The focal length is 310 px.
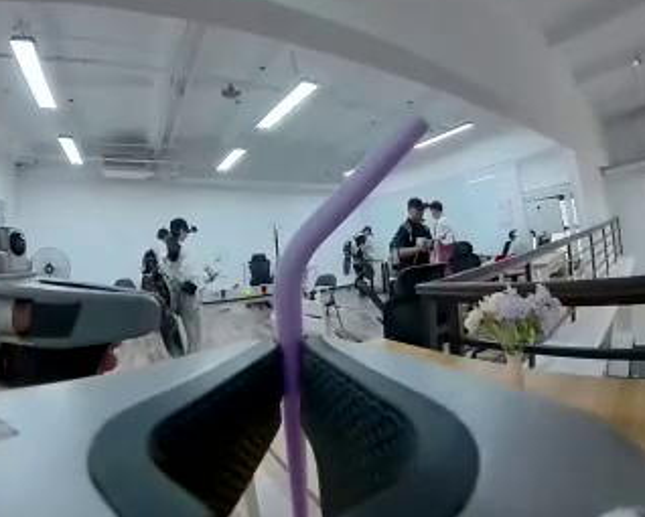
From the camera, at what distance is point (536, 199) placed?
188.52 inches

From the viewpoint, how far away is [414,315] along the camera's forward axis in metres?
1.537

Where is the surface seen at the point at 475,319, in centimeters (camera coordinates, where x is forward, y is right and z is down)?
(85.8, 44.1, 18.7)

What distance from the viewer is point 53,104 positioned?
2.219 meters

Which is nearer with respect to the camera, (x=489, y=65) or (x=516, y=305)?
(x=516, y=305)

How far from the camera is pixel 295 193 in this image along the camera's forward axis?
246.39 inches

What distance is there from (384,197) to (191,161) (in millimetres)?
3948

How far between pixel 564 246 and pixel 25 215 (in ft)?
26.726

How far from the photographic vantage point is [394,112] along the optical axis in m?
5.057

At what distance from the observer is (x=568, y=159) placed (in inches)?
163.84

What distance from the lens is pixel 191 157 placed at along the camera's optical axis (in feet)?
17.654

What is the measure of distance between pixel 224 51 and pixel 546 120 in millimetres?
3672

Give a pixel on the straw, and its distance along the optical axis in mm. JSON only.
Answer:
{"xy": [297, 345], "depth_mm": 103}

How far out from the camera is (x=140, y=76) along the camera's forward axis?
292.6cm

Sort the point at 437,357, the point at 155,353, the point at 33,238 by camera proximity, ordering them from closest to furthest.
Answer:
the point at 437,357 → the point at 155,353 → the point at 33,238

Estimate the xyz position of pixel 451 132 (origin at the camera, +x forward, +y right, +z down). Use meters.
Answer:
(4.683, 2.225, -2.047)

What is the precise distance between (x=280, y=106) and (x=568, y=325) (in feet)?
12.911

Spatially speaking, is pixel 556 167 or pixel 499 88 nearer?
pixel 499 88
